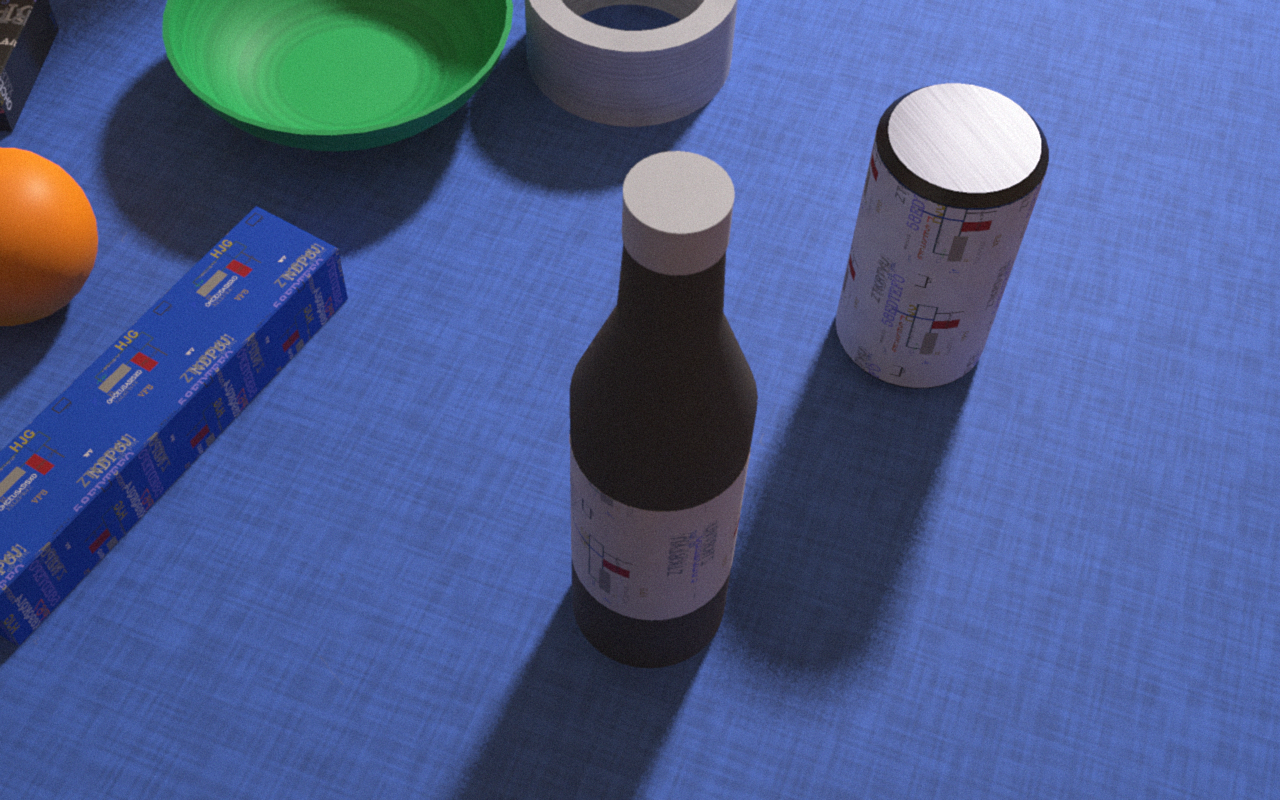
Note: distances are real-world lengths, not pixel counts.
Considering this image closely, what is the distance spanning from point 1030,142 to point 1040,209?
0.152 m

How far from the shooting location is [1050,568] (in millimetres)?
610

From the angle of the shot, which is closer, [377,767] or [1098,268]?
[377,767]

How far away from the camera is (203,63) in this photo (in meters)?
0.732

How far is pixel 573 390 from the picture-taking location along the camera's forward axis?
0.480m

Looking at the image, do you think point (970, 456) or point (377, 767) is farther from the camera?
point (970, 456)

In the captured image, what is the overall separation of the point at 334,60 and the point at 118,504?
275 mm

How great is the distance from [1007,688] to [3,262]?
0.431 meters

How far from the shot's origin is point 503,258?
69.5 centimetres

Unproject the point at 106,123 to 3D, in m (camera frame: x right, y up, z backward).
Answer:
(-0.258, 0.134, -0.737)

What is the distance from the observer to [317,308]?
658 millimetres

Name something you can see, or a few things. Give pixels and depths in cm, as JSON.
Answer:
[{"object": "bowl", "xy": [335, 64], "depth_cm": 76.0}]

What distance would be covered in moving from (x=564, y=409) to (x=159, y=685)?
0.643 ft

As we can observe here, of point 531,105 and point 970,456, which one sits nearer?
point 970,456

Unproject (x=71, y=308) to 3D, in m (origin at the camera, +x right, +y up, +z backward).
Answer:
(-0.250, 0.040, -0.671)

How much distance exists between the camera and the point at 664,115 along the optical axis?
0.745 m

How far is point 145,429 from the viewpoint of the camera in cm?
59.3

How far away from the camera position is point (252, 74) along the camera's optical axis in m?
0.751
